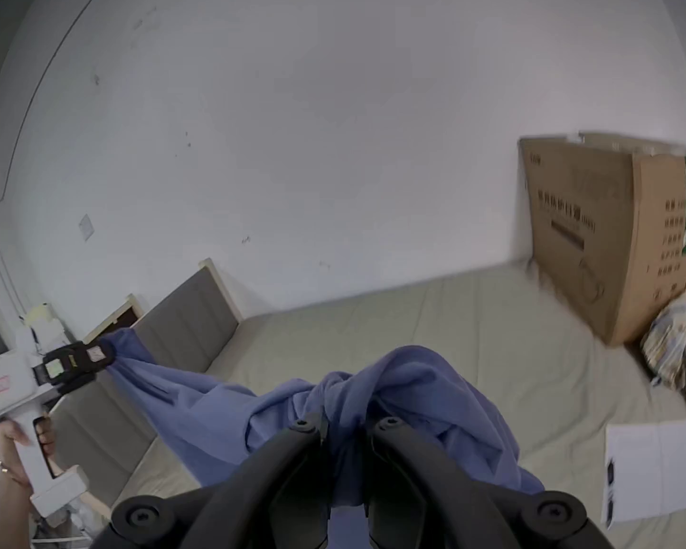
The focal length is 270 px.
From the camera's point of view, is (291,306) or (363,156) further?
(291,306)

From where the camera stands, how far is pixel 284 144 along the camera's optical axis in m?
1.018

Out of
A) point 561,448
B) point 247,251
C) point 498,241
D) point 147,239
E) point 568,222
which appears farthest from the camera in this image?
point 147,239

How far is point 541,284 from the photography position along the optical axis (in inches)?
32.01

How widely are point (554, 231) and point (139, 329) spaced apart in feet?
5.132

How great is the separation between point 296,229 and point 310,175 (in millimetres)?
247

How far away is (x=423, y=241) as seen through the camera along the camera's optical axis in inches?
42.69

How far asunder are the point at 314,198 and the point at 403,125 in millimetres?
464

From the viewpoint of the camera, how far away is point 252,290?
4.513 ft

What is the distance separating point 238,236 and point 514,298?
3.983 ft

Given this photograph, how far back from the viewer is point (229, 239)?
4.166ft

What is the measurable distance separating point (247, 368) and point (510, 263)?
3.859ft

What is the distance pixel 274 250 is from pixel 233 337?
0.489 metres

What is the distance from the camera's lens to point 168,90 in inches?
37.67

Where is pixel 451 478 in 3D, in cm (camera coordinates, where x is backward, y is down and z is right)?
(-5.3, 5.3, 2.8)

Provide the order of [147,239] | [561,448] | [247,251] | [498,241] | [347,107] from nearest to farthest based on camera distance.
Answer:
[561,448], [347,107], [498,241], [247,251], [147,239]

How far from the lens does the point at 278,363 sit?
95.0 centimetres

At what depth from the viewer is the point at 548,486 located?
29.1 cm

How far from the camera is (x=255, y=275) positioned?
4.366ft

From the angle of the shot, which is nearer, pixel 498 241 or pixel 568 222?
pixel 568 222

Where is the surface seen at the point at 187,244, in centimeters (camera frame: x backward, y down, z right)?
(-133.6, -17.4, -85.7)

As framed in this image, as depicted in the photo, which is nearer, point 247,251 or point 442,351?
point 442,351

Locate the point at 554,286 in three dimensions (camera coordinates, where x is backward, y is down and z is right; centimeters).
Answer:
(-77.4, 3.2, 75.6)
